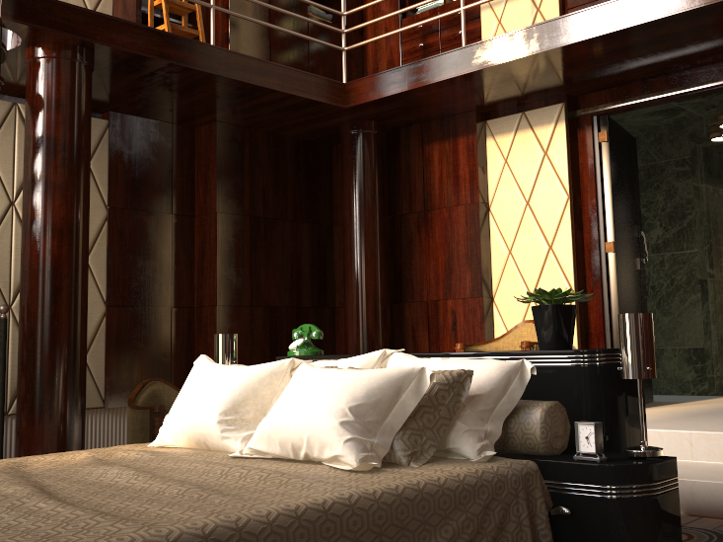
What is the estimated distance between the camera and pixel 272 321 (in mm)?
6019

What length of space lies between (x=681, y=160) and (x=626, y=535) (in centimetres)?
469

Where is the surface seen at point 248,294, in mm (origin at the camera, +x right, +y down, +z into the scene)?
(-753, 155, 5884)

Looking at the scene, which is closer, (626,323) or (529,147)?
(626,323)

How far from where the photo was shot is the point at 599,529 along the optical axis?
230cm

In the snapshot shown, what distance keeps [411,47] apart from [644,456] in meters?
4.46

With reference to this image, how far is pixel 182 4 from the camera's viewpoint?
17.6 feet

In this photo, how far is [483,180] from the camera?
5629mm

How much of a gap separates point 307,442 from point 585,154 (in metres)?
3.53

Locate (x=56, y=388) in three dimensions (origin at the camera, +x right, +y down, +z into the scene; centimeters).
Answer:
(-141, 54, 417)

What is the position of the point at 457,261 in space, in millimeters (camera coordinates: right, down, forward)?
(624, -65, 5676)

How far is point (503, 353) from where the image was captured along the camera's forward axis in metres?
2.83

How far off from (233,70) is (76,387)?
1.91 meters

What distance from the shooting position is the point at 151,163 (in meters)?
5.71

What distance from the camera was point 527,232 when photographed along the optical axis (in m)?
5.42

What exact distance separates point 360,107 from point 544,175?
124cm

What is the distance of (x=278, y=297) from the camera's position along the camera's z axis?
6.08m

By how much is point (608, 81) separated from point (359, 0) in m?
2.32

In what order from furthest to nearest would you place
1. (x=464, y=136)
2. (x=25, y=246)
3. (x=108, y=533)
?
1. (x=464, y=136)
2. (x=25, y=246)
3. (x=108, y=533)

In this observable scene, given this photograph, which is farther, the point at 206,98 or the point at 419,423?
the point at 206,98

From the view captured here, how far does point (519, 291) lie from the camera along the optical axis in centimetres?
544

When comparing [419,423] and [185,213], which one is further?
[185,213]

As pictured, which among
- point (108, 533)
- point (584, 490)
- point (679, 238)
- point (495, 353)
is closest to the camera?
point (108, 533)
